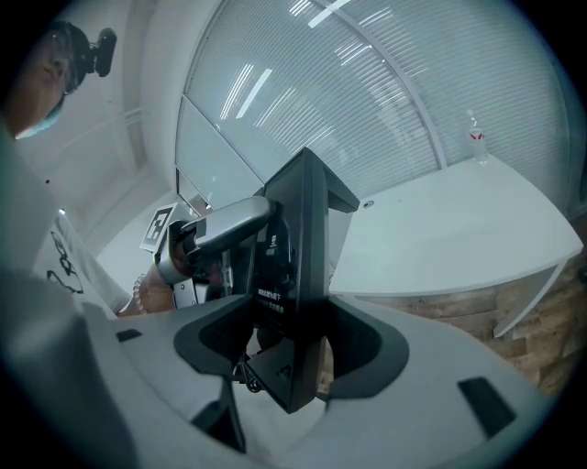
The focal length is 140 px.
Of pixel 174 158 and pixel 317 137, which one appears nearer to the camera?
pixel 317 137

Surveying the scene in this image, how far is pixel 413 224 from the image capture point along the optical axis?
1.406 ft

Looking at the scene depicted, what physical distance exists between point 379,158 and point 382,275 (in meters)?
0.64

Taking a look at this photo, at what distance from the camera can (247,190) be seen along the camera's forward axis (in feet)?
4.18

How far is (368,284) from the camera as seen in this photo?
0.40 m

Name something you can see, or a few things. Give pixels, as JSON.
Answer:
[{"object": "telephone", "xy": [296, 267]}]

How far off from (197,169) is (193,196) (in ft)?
3.88

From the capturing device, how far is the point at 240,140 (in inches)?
36.74

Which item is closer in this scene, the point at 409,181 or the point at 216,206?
the point at 409,181

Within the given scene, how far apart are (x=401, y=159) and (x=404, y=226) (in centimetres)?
42.3

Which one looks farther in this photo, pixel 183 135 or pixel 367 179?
pixel 183 135

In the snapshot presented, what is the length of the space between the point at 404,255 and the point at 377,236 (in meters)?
0.15

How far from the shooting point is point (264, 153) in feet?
3.08

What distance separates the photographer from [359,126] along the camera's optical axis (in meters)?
0.59

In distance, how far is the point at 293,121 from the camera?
0.70 metres

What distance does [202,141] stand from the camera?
107.5cm

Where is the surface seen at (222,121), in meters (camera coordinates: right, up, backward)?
(-0.572, 0.884, -0.859)

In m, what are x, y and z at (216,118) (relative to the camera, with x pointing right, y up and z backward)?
(-0.626, 0.922, -0.851)
